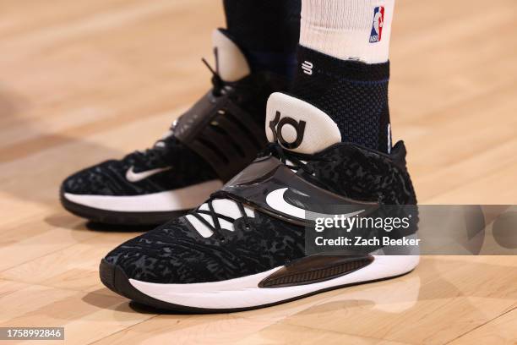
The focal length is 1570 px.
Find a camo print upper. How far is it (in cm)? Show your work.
Position in the image: (261, 230)
Edge pixels: (129, 276), (403, 167)
Size in pixels = √((403 − 129)² + (276 − 167)²) = 295 px
Physical size ≈ 27.1 cm
Distance = focal length × physical size ÷ size in pixels = 1570 × 27.1 ÷ 295 = 144.2 cm
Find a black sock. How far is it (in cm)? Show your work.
Position in the image: (347, 95)
Edge pixels: (297, 52), (390, 137)
Size in pixels = √((390 − 297)² + (137 − 52)²) = 126 px
Physical size ≈ 11.8 cm
Distance = focal length × physical size ÷ size in pixels = 1570 × 11.8 ÷ 126 = 147.0 cm
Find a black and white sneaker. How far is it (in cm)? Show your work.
Position in the image: (267, 225)
Edge pixels: (120, 293), (404, 156)
Size in pixels = √((404 − 120)² + (293 − 156)²) = 315 px
Physical size ≈ 29.2 cm
Distance = focal length × physical size ÷ size in pixels = 1570 × 29.2 ÷ 315 = 145.5 cm
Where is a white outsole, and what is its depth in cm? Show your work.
Position in the image: (269, 296)
Edge pixels: (139, 291), (416, 265)
Size in pixels = √((416 − 139)² + (291 − 265)²) = 278 px
Physical size ≈ 25.3 cm
Distance = focal length × physical size ÷ size in pixels = 1570 × 25.3 ÷ 278 = 142.9 cm
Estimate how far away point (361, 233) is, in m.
1.48
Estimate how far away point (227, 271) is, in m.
1.43
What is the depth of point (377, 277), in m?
1.49
